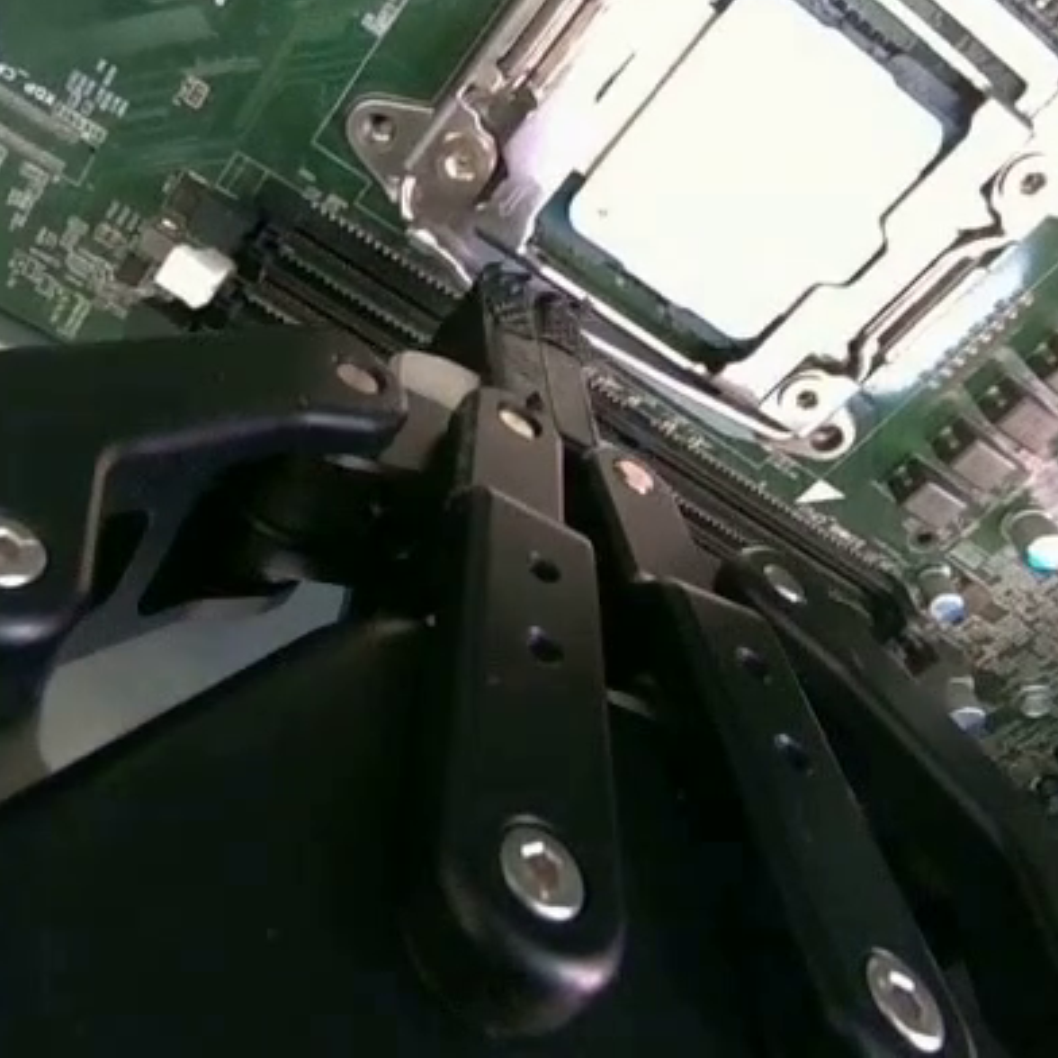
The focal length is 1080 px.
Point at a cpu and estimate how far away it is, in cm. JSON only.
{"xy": [765, 168], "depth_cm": 15.4}
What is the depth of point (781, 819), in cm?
7.5
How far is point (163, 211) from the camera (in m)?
0.169
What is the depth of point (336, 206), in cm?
16.8
